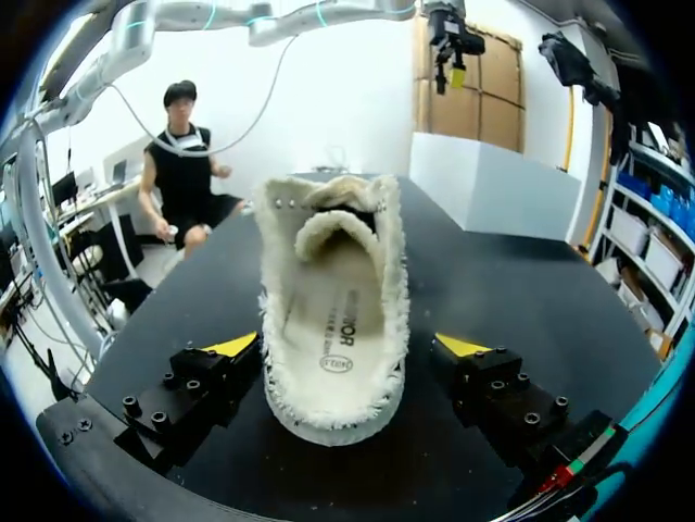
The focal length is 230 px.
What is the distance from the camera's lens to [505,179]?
0.913ft

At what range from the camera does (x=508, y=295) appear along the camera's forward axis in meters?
0.195

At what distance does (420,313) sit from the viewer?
0.179 meters

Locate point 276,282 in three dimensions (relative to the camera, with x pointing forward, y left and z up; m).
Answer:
(0.116, 0.038, -0.013)

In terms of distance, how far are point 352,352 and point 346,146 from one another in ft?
4.767

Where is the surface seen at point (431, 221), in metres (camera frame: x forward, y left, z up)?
(0.354, -0.135, 0.059)

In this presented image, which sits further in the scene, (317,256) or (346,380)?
(317,256)

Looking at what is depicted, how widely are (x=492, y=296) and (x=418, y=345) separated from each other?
0.348ft

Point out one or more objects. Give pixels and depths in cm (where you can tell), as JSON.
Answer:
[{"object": "tongue", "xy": [331, 233]}, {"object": "insole", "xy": [331, 327], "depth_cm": 12.8}]

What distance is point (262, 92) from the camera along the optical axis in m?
1.143

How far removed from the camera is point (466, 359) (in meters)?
0.071

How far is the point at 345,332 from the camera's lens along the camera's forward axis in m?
0.126

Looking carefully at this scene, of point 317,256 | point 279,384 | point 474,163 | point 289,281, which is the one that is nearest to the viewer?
point 279,384

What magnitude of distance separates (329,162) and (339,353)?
1.470m

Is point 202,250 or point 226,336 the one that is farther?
point 202,250

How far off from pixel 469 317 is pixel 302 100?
1.509m

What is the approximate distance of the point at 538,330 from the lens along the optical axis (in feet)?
0.492

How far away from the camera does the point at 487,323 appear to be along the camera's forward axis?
0.164 meters
